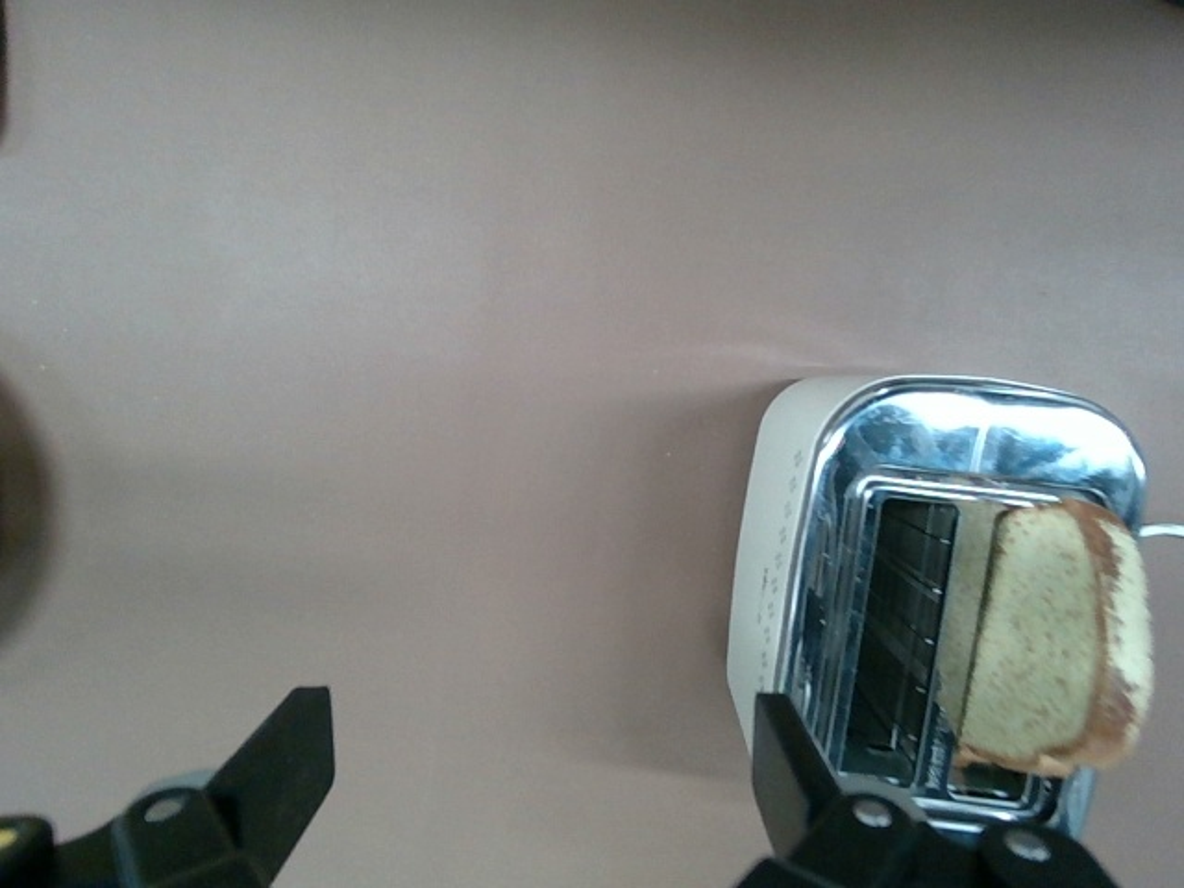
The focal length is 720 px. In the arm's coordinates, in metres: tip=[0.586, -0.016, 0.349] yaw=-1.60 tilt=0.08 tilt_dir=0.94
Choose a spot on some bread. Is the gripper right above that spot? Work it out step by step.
Bread: at (1059, 689)
Where the gripper would land: (607, 495)
Error right in the image ≈ 0.179 m
Error up in the image ≈ -0.042 m
Image right, in the arm's axes = (cos(yaw), sin(yaw)) = (cos(-1.60), sin(-1.60)) = (-0.029, -1.000)
Image up, in the arm's axes = (-sin(yaw), cos(yaw)) = (1.000, -0.029)
Move = error right · image right + error up · image up = 0.179 · (-0.029, -1.000) + (-0.042) · (1.000, -0.029) = (-0.047, -0.178) m
Target = tip + move = (0.586, -0.016) + (-0.047, -0.178) = (0.539, -0.194) m
Length of the move = √((-0.047)² + (-0.178)²) = 0.184 m
Lined up (within 0.02 m)? 0.184 ≥ 0.02, so no
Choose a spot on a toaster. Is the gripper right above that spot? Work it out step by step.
Toaster: at (870, 467)
Where the gripper would land: (607, 495)
Error right in the image ≈ 0.125 m
Error up in the image ≈ 0.037 m
Image right, in the arm's axes = (cos(yaw), sin(yaw)) = (cos(-1.60), sin(-1.60)) = (-0.029, -1.000)
Image up, in the arm's axes = (-sin(yaw), cos(yaw)) = (1.000, -0.029)
Move = error right · image right + error up · image up = 0.125 · (-0.029, -1.000) + 0.037 · (1.000, -0.029) = (0.033, -0.126) m
Target = tip + move = (0.586, -0.016) + (0.033, -0.126) = (0.619, -0.142) m
Length of the move = √(0.033² + (-0.126)²) = 0.130 m
Lined up (within 0.02 m)? 0.130 ≥ 0.02, so no
